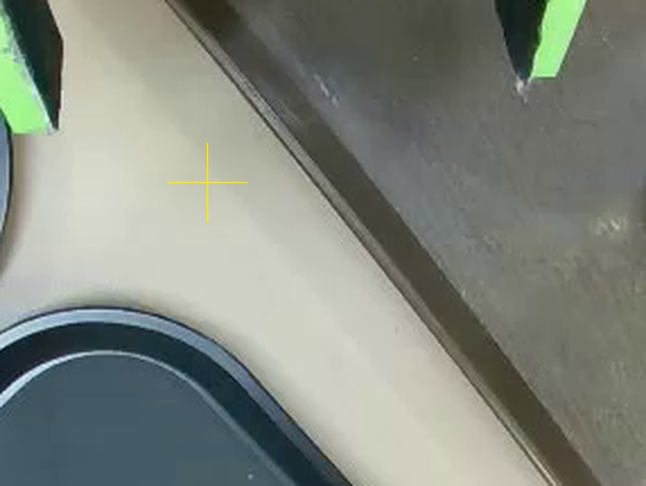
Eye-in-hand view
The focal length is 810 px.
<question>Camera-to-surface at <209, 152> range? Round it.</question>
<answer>around 0.24 meters</answer>
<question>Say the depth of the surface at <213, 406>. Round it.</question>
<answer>around 0.24 meters</answer>
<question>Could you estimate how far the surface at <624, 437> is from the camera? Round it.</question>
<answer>around 0.26 meters</answer>
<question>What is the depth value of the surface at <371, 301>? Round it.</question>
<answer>around 0.25 meters</answer>
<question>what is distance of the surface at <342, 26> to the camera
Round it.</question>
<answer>around 0.25 meters</answer>
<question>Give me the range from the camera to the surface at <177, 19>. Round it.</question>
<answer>around 0.24 meters</answer>
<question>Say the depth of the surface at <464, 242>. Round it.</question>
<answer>around 0.25 meters</answer>
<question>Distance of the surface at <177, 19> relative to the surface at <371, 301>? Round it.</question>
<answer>around 0.11 meters</answer>
